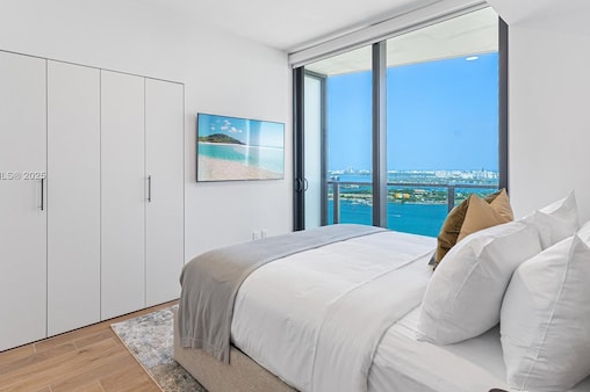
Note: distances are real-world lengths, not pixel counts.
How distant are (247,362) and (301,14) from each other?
3086mm

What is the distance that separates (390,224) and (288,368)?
13.1 feet

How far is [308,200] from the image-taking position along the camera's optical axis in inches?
187

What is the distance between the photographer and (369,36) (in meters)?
3.57

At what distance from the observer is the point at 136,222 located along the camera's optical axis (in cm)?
307

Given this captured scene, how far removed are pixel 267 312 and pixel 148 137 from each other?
7.23 ft

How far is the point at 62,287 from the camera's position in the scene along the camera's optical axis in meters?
2.64

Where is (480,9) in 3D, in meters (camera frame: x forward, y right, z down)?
(2.96, 1.54, -1.57)

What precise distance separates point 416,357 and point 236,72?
3437 millimetres

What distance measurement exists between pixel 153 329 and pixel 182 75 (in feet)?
7.68

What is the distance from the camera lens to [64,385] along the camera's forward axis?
2.03 m

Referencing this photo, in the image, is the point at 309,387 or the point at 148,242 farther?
the point at 148,242

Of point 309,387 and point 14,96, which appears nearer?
point 309,387

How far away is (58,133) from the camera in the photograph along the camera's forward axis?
8.35ft

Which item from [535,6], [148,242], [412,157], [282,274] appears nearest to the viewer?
[282,274]

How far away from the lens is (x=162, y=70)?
3.17 m

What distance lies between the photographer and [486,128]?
14.1ft

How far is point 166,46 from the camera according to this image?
3.19 meters

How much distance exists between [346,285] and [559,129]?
1809 millimetres

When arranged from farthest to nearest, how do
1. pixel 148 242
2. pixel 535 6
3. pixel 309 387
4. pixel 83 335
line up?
pixel 148 242
pixel 83 335
pixel 535 6
pixel 309 387

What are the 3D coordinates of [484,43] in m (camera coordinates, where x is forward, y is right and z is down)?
(4.12, 2.19, -1.78)

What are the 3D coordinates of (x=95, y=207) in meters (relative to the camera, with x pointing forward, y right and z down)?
(2.79, -1.67, 0.09)
